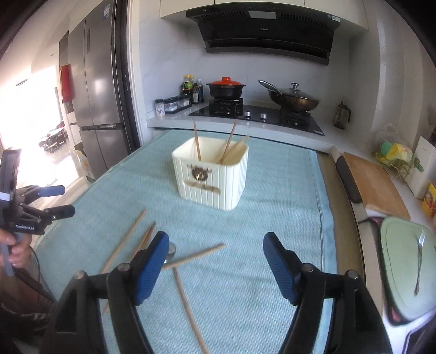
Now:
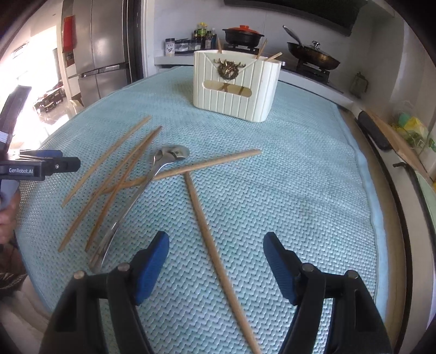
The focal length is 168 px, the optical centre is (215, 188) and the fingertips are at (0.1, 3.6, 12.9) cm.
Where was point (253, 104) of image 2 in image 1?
[223, 199]
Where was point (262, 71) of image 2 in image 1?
[225, 174]
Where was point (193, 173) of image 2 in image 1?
[179, 267]
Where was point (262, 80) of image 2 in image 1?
[227, 182]
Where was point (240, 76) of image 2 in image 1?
[210, 179]
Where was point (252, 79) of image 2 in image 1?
[219, 180]
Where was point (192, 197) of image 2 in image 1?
[178, 283]
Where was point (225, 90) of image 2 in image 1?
[200, 187]
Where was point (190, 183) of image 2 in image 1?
[177, 274]
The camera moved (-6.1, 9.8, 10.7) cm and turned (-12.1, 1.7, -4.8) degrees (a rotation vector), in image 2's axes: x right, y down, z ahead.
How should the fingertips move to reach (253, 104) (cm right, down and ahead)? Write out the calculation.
Same point in image 1: (223, 199)
Lens distortion: too large to triangulate
Depth ≈ 27.4 cm
Right of the camera ≈ 7.0 cm
Down from the camera ≈ -15.4 cm
From the fingertips = (right, down, depth) - fingertips = (7.0, -15.4, 27.4) - (0.1, 3.6, 12.9) = (6.9, -19.0, 14.5) cm
Between the fingers? no
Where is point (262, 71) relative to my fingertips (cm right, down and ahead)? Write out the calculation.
Same point in image 1: (225, 174)
Lens distortion: too large to triangulate
Depth ≈ 22.0 cm
Right of the camera ≈ 7.7 cm
Down from the camera ≈ -19.5 cm
From the fingertips = (right, down, depth) - fingertips = (7.7, -19.5, 22.0) - (0.1, 3.6, 12.9) = (7.6, -23.1, 9.1) cm
Between the fingers? no
